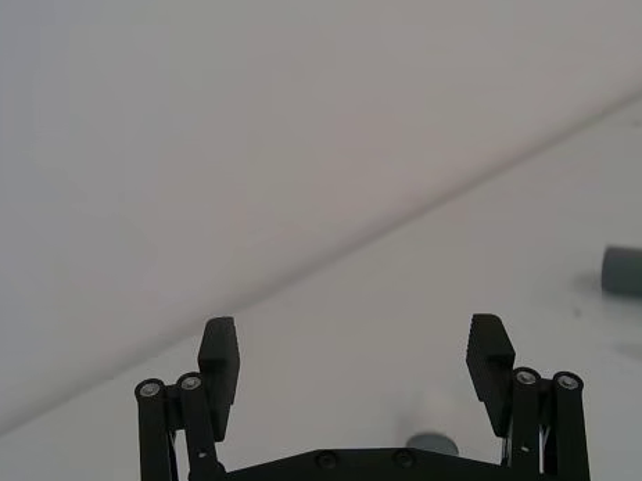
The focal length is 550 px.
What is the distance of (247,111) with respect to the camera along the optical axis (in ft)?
1.08

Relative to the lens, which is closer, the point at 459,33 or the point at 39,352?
the point at 39,352

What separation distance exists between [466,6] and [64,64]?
29.3 cm

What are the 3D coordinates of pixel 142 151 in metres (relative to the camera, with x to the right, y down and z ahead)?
(-0.096, -0.048, 0.299)

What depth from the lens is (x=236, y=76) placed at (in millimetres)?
318

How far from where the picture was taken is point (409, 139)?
0.43 meters

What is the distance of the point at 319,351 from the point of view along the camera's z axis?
0.31 metres

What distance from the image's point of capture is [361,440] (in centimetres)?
25.4

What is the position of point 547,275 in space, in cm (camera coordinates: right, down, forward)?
(14.5, 2.2, 34.4)

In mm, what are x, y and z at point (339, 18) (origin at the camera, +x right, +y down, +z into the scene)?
(11, -138, 348)

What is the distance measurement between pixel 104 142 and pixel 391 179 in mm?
219

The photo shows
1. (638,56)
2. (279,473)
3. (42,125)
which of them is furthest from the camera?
(638,56)

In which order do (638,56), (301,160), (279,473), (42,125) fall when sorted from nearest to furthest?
1. (279,473)
2. (42,125)
3. (301,160)
4. (638,56)

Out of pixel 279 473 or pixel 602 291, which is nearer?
pixel 279 473

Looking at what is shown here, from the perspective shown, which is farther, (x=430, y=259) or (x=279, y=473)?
(x=430, y=259)

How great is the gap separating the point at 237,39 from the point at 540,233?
0.783 ft

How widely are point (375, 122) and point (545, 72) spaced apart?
0.695ft

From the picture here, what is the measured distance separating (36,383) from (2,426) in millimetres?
28

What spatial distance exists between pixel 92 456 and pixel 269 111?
21.6 cm

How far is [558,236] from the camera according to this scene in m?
0.38

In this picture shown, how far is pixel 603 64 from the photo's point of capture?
542 mm

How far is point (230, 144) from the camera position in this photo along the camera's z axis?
33.2cm

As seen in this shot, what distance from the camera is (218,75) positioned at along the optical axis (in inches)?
12.26
